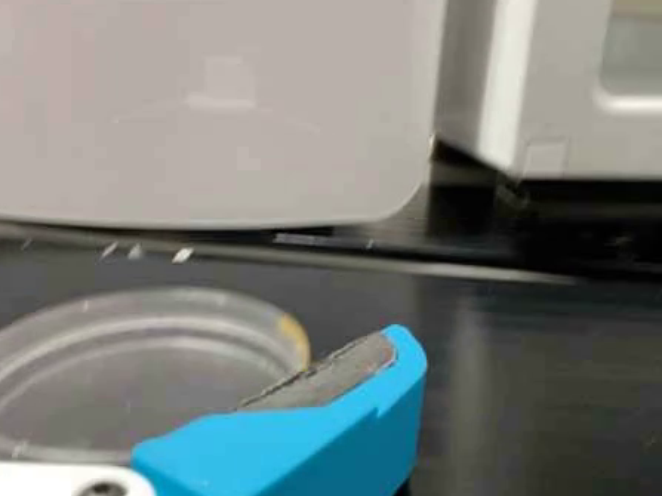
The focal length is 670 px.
What depth does the camera see pixel [584, 381] at, in m?
=> 0.217m
I want to know how far pixel [485, 3] is from the camera. Report lengths in m.
=> 0.342m
Which of the two, pixel [536, 464] or pixel [105, 190], is further from the camera?
=> Pixel [105, 190]
What's the length of the vector from pixel [351, 221] to pixel [597, 73], in m?
=> 0.136m
Looking at this photo, is pixel [351, 221] or pixel [597, 73] farther from where the picture was taken?
=> Pixel [351, 221]
